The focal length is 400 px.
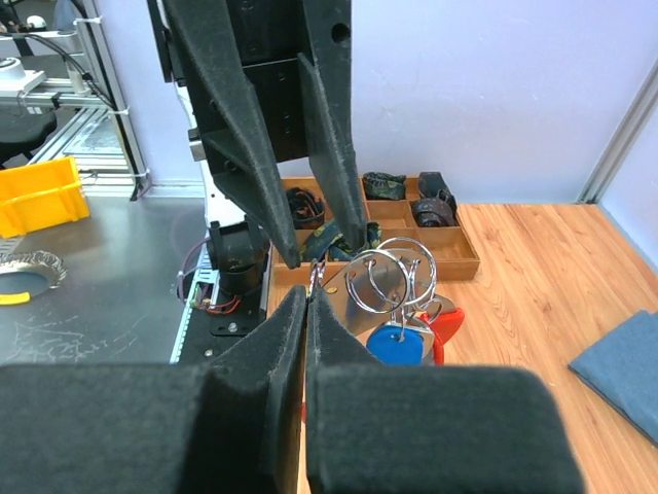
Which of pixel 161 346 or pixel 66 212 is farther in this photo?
pixel 66 212

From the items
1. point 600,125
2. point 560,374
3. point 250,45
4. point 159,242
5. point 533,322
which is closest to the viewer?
point 250,45

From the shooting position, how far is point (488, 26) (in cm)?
69.7

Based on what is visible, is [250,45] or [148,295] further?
[148,295]

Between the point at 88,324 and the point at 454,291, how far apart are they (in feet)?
1.937

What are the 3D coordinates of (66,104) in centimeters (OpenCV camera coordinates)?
(-76.0, -41.0, 115.9)

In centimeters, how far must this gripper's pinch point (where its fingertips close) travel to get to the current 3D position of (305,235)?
57.4

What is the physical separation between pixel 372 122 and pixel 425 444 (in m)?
0.826

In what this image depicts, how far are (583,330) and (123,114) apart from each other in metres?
0.897

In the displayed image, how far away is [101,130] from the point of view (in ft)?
3.490

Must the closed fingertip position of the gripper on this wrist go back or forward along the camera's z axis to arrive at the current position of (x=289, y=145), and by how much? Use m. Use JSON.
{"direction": "forward", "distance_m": 0.054}

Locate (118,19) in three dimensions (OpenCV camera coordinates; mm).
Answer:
(-350, -381, 670)

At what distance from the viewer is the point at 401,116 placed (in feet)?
2.632

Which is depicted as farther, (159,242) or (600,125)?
(600,125)

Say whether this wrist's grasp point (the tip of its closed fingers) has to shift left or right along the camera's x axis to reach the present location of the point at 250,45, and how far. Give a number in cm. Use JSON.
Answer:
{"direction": "left", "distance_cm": 2.5}

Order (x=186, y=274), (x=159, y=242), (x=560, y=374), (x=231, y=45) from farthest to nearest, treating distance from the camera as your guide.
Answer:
(x=159, y=242), (x=186, y=274), (x=560, y=374), (x=231, y=45)

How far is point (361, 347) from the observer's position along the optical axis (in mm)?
90

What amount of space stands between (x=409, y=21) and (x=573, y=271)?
53.7 centimetres

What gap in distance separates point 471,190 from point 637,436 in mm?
560

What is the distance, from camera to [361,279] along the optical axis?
0.513 feet

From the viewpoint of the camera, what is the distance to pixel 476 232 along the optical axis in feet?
2.643

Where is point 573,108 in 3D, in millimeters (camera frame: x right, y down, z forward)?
(500, -274, 800)

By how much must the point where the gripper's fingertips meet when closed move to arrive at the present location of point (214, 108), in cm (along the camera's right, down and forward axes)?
(-4.3, -8.0, 2.8)

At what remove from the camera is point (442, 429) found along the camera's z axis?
0.030 meters

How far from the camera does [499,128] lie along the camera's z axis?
32.44 inches

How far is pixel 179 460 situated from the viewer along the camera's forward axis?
0.029m

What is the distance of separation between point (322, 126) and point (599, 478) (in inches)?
22.11
